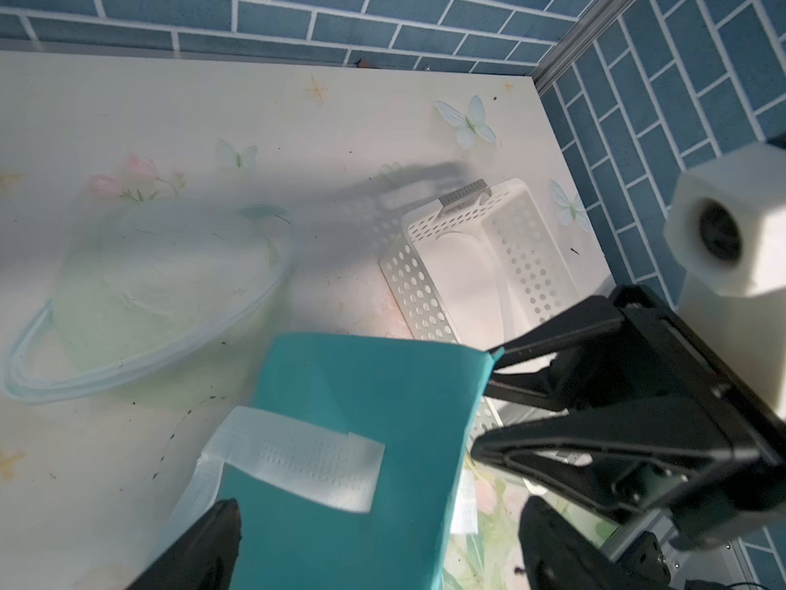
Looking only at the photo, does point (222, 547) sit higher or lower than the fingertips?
Lower.

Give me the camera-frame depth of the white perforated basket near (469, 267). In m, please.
Approximately 0.465 m.

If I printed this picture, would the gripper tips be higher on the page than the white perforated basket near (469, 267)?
No.

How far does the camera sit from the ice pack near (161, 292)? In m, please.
Approximately 0.305 m.

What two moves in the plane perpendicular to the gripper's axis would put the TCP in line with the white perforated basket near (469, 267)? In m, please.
Right 0.129 m; down 0.065 m.

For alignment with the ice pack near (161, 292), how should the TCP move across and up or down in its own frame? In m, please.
Left 0.201 m; down 0.031 m.

